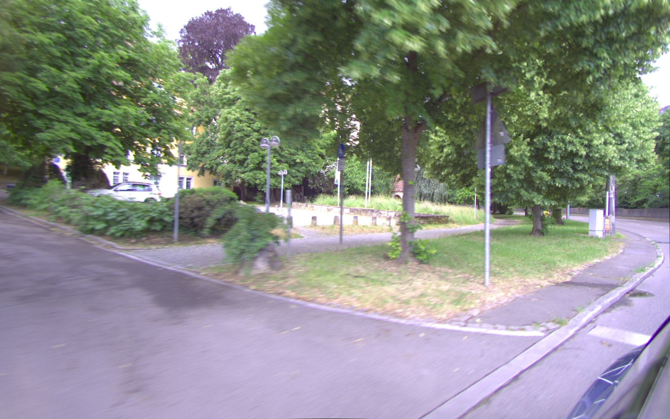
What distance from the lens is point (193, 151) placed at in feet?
130

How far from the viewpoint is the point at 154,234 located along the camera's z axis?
1019 centimetres

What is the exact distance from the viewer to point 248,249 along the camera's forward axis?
236 inches

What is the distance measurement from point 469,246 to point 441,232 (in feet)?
23.8

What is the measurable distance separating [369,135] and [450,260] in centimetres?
439

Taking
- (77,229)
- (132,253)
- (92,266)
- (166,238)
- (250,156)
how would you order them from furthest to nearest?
(250,156) > (77,229) > (166,238) > (132,253) > (92,266)

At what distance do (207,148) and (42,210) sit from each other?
27.6 m

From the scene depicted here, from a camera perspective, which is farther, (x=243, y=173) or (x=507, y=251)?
(x=243, y=173)

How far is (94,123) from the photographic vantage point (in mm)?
19162

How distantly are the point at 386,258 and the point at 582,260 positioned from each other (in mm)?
5194

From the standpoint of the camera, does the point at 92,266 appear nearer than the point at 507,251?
Yes

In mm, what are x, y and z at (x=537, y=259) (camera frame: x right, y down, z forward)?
(4964, 1247, 8325)

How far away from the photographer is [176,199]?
423 inches

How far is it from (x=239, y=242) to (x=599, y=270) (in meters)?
7.79

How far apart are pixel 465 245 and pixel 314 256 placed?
5.26 metres

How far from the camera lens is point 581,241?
13168mm

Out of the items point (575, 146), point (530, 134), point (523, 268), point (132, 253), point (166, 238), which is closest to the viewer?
point (523, 268)

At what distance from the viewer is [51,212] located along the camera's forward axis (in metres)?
14.2

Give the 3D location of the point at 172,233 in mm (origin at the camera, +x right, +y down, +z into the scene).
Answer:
(-4752, 793, 10431)

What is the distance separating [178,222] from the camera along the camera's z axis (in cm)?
1090

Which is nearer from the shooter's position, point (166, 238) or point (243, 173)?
point (166, 238)

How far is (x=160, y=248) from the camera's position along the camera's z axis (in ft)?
29.5

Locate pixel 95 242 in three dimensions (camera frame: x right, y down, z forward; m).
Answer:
(-6.36, 0.95, 9.36)
